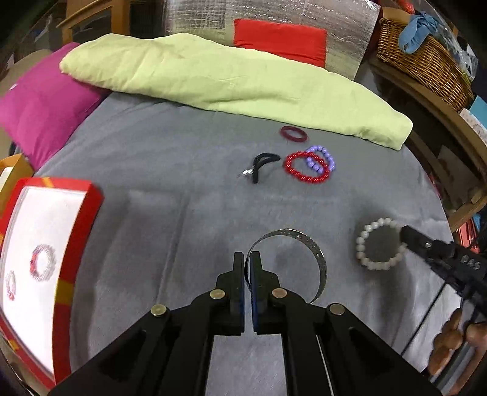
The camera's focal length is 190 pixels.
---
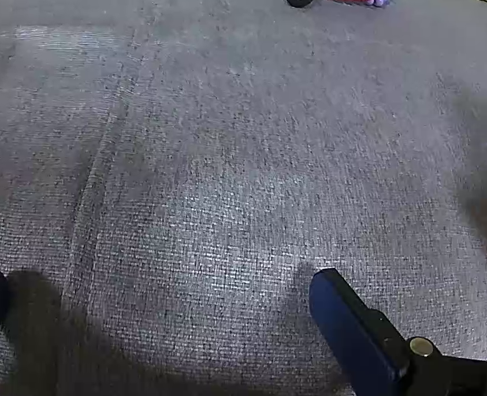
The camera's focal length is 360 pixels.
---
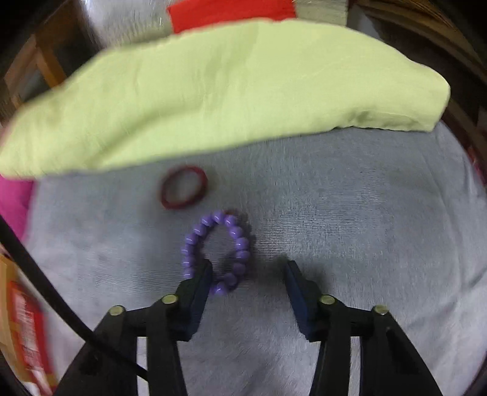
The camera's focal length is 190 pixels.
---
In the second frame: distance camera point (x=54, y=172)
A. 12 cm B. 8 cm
A
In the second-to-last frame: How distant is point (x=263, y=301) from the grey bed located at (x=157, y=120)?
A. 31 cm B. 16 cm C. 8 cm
C
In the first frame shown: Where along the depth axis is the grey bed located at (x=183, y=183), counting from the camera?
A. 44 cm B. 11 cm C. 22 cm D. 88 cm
C
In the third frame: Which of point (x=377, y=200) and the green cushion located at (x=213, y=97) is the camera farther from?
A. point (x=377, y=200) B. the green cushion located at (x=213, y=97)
B
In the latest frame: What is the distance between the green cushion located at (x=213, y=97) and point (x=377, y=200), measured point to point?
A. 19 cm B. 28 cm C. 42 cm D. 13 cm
A
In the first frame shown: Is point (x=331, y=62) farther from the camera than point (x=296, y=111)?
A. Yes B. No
A
